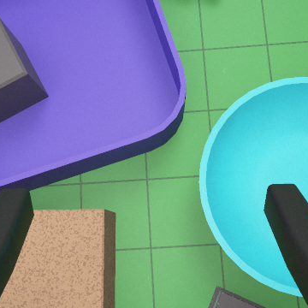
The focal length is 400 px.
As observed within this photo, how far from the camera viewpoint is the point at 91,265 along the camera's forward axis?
170 millimetres

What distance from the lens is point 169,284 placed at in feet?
0.665

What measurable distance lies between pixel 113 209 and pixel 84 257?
0.142 feet

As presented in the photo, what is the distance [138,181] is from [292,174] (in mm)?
79

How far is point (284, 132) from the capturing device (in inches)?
8.23

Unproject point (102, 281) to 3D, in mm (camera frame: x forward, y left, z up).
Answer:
(169, 22, -54)

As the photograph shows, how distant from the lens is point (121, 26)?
0.227 meters

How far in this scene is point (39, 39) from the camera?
0.228m

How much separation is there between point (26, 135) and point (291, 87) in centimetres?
13.8

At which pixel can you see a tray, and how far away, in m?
(79,70), 0.223 m

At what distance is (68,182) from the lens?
215 millimetres

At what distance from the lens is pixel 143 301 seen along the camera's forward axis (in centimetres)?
20.2

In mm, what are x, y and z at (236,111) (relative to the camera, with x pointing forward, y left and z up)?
(191, -39, 20)

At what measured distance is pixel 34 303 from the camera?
0.553 feet
